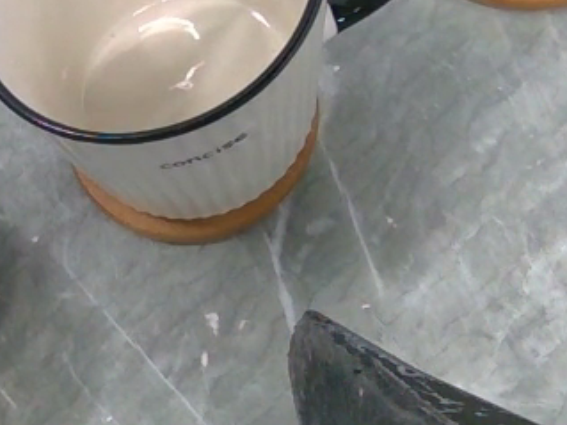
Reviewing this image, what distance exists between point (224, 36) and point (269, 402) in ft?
0.39

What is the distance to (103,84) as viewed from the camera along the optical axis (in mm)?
243

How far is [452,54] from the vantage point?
284mm

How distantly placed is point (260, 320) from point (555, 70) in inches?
5.04

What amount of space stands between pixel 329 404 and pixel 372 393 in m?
0.02

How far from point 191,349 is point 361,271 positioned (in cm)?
6.2

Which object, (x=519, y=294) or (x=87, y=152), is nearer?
(x=87, y=152)

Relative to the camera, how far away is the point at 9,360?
26.1cm

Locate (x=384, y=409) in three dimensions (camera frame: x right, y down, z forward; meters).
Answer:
(0.012, 0.026, 0.104)

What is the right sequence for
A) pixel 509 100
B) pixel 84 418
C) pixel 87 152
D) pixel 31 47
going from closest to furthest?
pixel 87 152, pixel 31 47, pixel 84 418, pixel 509 100

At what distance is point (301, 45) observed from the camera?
0.573 ft

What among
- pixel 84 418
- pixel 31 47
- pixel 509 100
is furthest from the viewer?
pixel 509 100

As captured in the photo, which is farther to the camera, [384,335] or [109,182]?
[384,335]

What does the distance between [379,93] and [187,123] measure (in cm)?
12.2

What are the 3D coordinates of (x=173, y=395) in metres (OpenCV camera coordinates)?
(-0.037, 0.062, 0.258)

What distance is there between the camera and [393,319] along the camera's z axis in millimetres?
263

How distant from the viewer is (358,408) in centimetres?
11.4

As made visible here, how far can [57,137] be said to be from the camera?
0.18 m

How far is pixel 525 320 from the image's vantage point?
26.3 centimetres

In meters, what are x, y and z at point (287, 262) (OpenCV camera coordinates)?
(0.000, 0.017, 0.268)

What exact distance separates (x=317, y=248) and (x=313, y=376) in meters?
0.13

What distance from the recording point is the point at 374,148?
27.6 centimetres

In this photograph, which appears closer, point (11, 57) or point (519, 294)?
point (11, 57)
